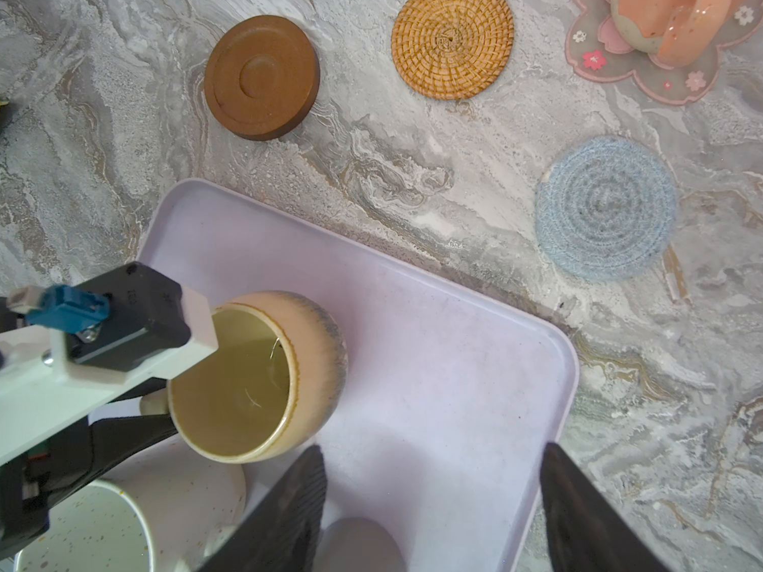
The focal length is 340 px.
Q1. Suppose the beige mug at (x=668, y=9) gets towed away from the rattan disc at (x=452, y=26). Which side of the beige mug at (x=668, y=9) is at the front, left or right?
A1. Right.

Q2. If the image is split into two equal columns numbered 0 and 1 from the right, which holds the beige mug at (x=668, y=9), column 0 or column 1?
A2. Column 0.

